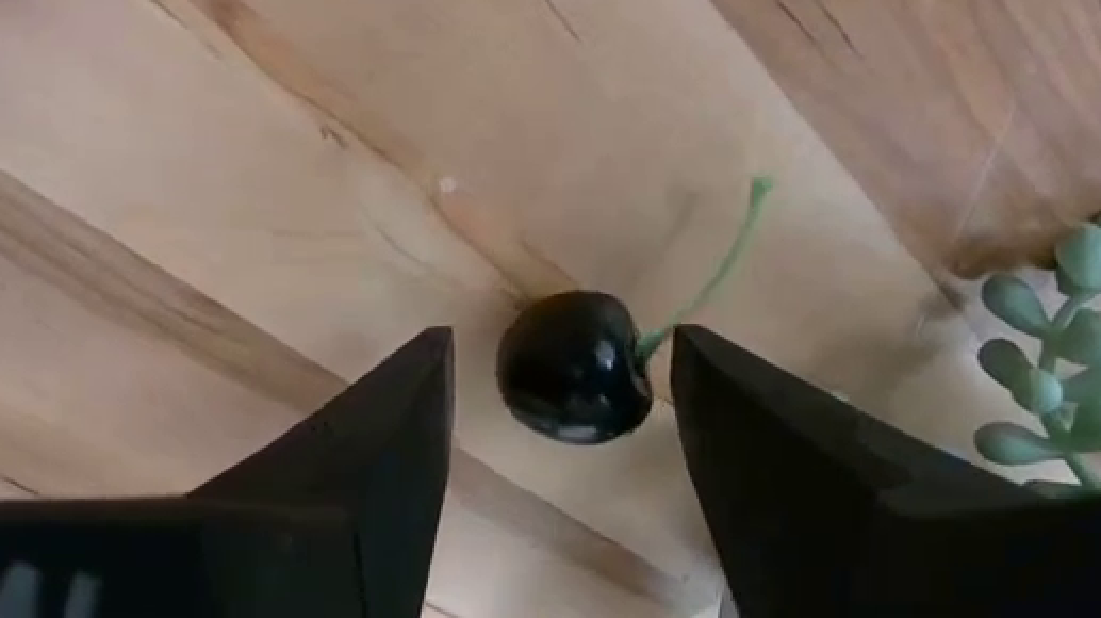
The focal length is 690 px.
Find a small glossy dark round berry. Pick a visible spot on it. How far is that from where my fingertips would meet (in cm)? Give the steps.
Where the fingertips would meet: at (573, 354), depth ≈ 10.9 cm
Small glossy dark round berry: at (571, 371), depth ≈ 11.3 cm
Forward = object depth - fingertip depth = 11.3 - 10.9 = 0.4 cm
Right of the fingertips ≈ 0.0 cm
Down from the fingertips ≈ 0.4 cm
Total distance = sqrt(forward^2 + right^2 + down^2) = sqrt(0.4^2 + 0.0^2 + 0.4^2) = 0.6 cm
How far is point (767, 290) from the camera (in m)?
0.129
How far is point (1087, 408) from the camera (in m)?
0.110
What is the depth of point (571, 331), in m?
0.114
